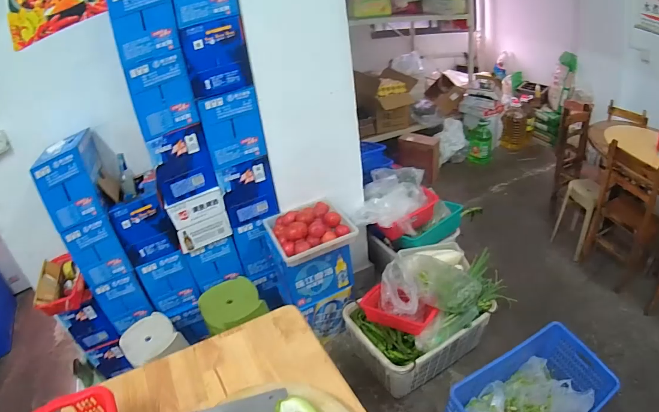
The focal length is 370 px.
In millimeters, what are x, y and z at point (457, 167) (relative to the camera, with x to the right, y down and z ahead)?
(1002, -320, 2791)

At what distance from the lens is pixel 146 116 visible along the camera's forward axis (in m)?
1.04

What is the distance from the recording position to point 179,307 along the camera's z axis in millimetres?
1339

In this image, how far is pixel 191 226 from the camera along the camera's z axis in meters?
1.28

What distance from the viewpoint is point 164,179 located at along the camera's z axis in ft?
3.86

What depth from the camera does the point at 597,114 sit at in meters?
2.29

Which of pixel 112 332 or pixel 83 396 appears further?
pixel 112 332

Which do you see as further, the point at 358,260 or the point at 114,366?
the point at 358,260

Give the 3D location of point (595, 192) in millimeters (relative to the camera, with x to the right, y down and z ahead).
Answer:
(1558, -125, 1766)

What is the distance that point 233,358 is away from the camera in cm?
79.7

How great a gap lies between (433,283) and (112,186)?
120.9 cm

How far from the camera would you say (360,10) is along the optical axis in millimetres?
2067

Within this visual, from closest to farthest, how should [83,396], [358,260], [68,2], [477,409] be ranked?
[83,396]
[68,2]
[477,409]
[358,260]

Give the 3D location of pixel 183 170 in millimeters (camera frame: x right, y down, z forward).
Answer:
(-494, -129, 1184)

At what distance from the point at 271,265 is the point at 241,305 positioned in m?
0.27

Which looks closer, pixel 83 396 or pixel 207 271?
pixel 83 396

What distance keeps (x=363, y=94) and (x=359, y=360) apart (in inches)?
71.70

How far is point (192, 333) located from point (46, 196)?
84.4 centimetres

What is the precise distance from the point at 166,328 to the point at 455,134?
249.7cm

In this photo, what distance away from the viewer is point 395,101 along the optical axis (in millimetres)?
2580

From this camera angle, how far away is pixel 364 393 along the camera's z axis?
4.586 feet

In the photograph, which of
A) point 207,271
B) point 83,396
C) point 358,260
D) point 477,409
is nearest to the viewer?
point 83,396

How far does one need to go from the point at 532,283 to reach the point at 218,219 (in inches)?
74.11
